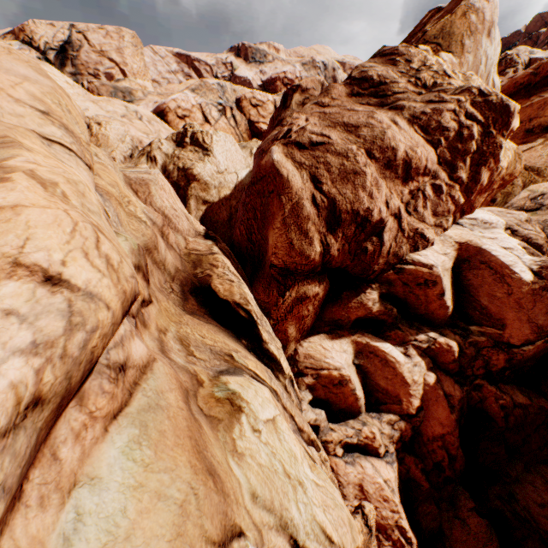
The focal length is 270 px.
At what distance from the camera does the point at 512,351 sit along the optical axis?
11.9 m

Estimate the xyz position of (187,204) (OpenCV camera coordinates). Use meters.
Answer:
(-6.83, -5.54, 21.73)

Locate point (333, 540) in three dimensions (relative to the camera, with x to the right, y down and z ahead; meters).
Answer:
(1.26, 5.64, 5.80)

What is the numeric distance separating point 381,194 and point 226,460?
12414 millimetres

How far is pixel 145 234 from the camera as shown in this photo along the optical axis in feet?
34.6

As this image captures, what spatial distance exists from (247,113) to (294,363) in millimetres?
47803

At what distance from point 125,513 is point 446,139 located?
18.6 metres

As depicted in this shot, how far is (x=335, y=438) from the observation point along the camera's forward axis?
11820 mm

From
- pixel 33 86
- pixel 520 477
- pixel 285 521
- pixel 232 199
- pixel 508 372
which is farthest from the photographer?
pixel 232 199

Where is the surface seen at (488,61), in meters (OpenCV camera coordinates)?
(22.11, -21.94, 28.25)

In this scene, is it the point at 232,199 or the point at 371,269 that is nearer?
the point at 371,269

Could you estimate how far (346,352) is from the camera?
13406 mm

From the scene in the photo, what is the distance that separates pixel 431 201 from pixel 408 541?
15.0 m

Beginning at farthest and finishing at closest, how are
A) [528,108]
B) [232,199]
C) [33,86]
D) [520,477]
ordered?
1. [528,108]
2. [232,199]
3. [520,477]
4. [33,86]

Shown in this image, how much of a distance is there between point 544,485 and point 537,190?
18.2 meters

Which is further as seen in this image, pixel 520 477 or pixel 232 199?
pixel 232 199

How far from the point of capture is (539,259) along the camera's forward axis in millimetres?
12039

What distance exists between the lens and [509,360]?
39.7ft

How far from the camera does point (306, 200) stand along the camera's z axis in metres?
12.9

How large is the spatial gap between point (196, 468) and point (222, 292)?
23.9 feet

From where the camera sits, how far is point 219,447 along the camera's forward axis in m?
5.44

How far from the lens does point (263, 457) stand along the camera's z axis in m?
5.89
